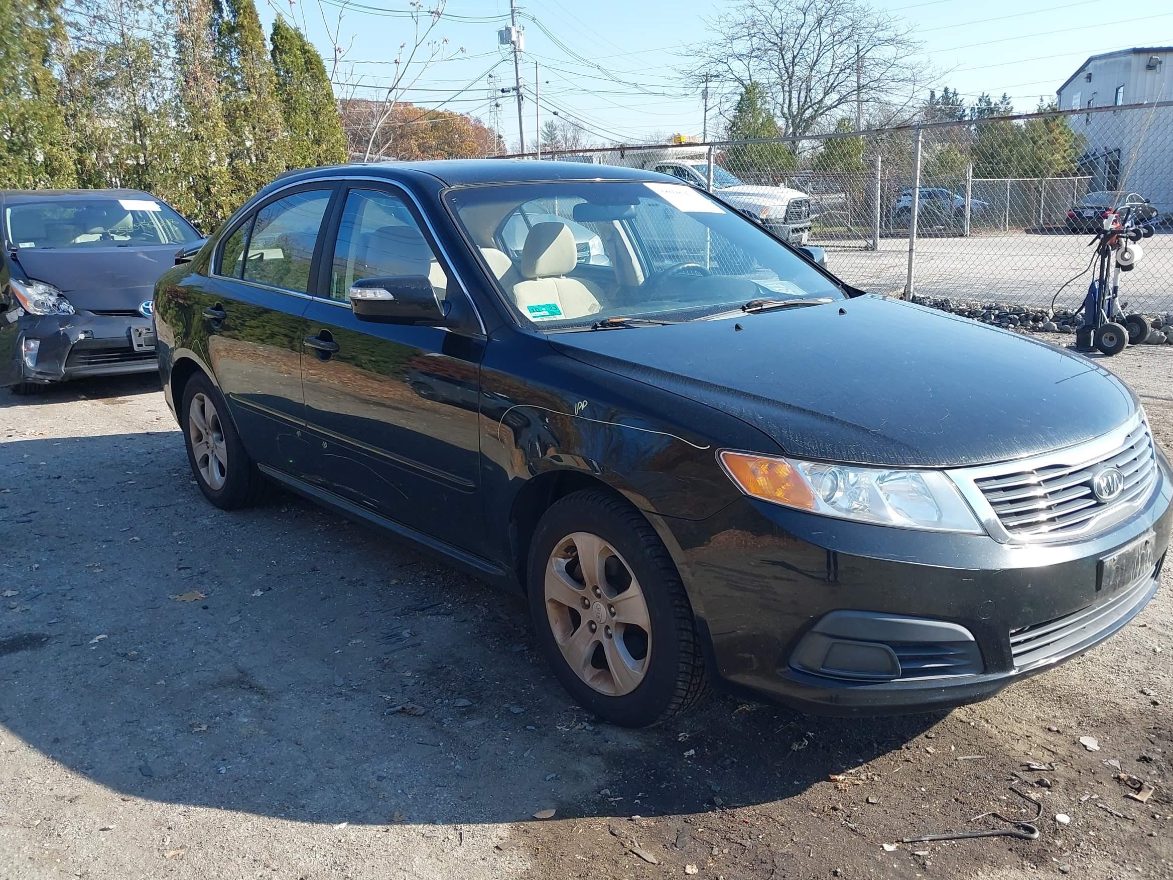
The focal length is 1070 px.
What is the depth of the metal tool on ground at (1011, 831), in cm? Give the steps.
Edges: (900, 839), (1039, 834)
True size ≈ 37.9 cm
Apparent size = √((1039 − 900)² + (839 − 834)²) = 139 px
Distance from the camera = focal length × true size / apparent size = 1070 × 37.9 / 139 = 291.7 cm
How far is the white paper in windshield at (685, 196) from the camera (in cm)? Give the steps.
Edges: (646, 183), (724, 213)
True size ≈ 37.8 cm
Apparent size = √((724 − 646)² + (213 − 183)²) = 84 px
Distance from the camera = focal length × true size / apparent size = 1070 × 37.8 / 84 = 481.5 cm
